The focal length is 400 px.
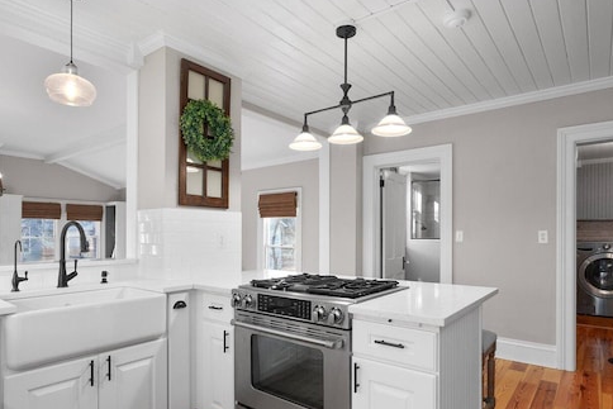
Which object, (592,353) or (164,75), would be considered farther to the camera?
(592,353)

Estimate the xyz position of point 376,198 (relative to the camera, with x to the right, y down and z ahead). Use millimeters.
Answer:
(799, -64, 4529)

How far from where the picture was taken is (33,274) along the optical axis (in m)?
2.19

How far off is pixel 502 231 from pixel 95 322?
11.0ft

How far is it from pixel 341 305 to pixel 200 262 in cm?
139

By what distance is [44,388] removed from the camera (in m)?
1.68

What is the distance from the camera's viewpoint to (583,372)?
3232 mm

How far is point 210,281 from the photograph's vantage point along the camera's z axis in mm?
2400

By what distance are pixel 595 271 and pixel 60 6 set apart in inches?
240

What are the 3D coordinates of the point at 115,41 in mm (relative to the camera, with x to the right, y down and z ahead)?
(-1226, -1045, 2596)

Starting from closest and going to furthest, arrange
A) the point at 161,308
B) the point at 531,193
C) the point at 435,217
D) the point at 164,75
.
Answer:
the point at 161,308, the point at 164,75, the point at 531,193, the point at 435,217

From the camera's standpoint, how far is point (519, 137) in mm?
3638

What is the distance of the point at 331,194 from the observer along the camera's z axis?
185 inches

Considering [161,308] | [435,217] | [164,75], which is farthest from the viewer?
[435,217]

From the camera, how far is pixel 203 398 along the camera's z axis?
227cm

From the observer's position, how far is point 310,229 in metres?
5.81

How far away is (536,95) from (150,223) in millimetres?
3357

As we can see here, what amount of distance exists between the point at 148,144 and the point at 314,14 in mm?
1358

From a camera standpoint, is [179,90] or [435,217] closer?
[179,90]

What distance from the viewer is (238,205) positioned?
3065mm

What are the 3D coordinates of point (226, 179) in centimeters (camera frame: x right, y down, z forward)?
(-60, -18, 296)

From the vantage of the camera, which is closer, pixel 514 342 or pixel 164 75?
pixel 164 75

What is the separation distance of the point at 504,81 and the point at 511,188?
95cm
